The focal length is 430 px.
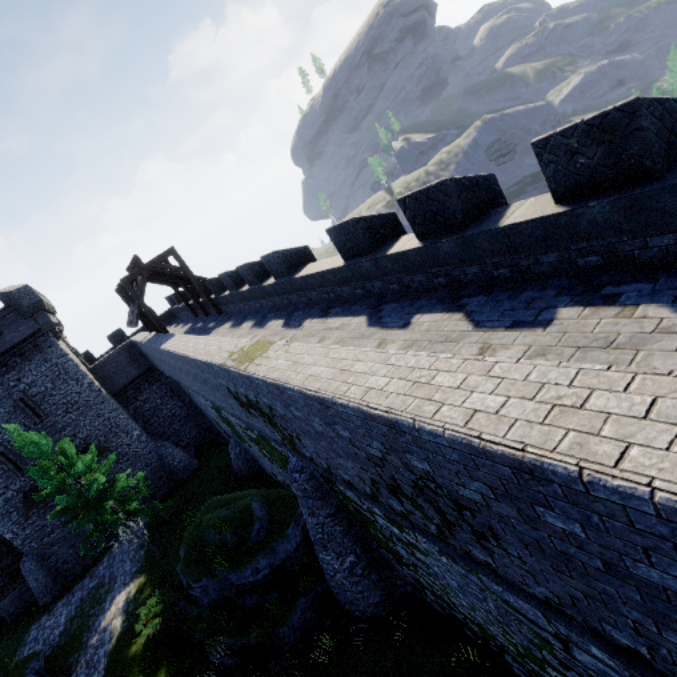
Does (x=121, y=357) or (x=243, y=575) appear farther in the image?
(x=121, y=357)

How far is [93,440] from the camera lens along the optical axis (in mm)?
29356

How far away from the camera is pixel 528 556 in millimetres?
3860

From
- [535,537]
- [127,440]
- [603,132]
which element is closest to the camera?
[535,537]

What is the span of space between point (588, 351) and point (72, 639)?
29.1 metres

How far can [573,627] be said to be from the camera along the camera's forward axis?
408 cm

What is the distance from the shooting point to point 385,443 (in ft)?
15.4

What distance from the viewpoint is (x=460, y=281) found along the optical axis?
27.1ft

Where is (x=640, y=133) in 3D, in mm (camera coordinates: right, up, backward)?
(3471, 2351, -4917)

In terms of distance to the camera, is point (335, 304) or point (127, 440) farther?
point (127, 440)

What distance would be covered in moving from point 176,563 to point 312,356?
71.0ft

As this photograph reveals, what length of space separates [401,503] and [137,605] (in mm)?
22214

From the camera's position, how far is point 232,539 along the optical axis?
55.2 feet

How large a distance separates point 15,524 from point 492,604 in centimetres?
3132

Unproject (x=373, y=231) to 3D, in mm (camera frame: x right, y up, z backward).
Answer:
(849, 2574, -10232)

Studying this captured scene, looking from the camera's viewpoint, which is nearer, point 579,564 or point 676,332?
point 579,564

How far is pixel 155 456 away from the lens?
1234 inches

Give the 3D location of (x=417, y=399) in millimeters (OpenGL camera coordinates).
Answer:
(756, -578, -4069)

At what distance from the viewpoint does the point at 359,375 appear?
205 inches

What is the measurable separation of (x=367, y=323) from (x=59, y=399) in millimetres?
27137

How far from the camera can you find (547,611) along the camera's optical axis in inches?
170

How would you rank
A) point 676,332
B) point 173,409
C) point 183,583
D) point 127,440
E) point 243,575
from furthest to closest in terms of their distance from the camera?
1. point 173,409
2. point 127,440
3. point 183,583
4. point 243,575
5. point 676,332

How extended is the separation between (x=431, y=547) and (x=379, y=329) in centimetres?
443
